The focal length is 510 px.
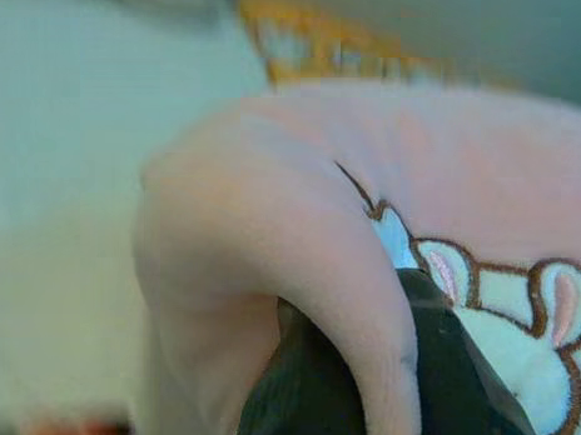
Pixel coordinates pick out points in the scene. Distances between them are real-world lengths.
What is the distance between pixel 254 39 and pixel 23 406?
821 millimetres

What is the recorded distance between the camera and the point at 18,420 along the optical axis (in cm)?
29.4

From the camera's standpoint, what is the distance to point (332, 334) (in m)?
0.060

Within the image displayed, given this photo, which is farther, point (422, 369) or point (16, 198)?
point (16, 198)

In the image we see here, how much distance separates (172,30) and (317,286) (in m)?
0.921

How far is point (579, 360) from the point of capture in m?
0.105

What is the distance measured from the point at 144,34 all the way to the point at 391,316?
92.7 cm

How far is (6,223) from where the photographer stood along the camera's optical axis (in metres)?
0.430

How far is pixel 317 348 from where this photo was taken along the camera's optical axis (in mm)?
61

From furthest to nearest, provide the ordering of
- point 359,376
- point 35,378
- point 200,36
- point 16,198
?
point 200,36
point 16,198
point 35,378
point 359,376

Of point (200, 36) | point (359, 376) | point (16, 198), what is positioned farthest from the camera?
point (200, 36)

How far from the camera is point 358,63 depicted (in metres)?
1.005

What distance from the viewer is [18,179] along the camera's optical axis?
48.2cm

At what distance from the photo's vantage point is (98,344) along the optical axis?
352 mm

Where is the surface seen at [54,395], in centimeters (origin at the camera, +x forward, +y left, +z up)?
(31.2, 14.2, -10.8)

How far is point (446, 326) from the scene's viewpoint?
2.54 inches

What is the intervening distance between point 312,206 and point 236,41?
3.133ft

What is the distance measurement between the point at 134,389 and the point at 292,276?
0.297 meters

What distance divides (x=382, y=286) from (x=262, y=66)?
867mm

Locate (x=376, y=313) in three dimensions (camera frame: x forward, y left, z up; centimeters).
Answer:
(6.0, -1.0, -1.2)

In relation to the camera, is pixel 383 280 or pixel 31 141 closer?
pixel 383 280

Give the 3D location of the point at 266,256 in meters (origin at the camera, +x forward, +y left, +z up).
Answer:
(0.071, 0.003, -0.006)

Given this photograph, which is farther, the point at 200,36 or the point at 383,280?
the point at 200,36
